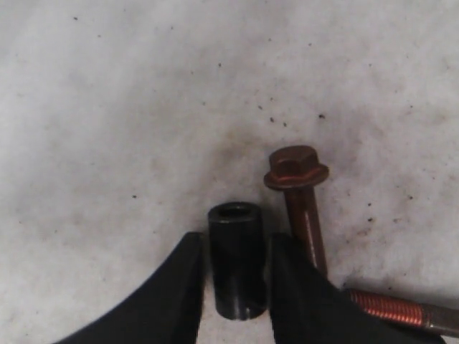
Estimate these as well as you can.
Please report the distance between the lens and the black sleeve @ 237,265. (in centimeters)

The camera is 10.9 centimeters from the black sleeve @ 237,265.

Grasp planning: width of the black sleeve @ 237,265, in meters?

0.017 meters wide.

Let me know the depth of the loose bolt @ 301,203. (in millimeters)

Looks like 111 millimeters.

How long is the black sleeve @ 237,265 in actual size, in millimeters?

Approximately 37 millimeters.

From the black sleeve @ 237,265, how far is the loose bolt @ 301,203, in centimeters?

Best guess: 2.8 centimeters.

